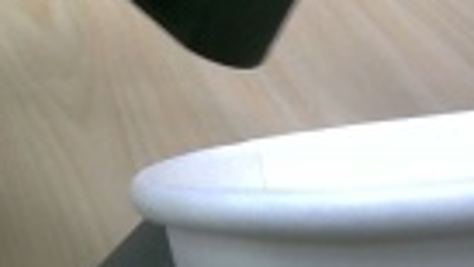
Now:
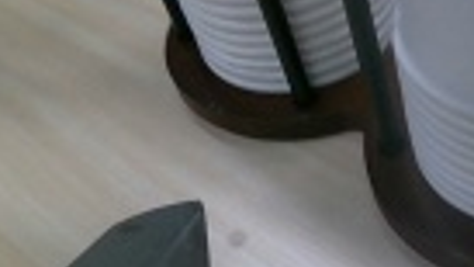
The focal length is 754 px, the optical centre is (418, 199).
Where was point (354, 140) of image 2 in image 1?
out of view
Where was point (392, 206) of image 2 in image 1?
out of view
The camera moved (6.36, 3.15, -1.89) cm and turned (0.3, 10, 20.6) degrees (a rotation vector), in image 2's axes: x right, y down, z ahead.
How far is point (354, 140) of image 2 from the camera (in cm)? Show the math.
Same point in image 1: out of view, so can't triangulate
Estimated depth ≈ 24.9 cm
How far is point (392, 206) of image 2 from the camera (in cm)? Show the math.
Same point in image 1: out of view, so can't triangulate
Estimated depth ≈ 21.7 cm
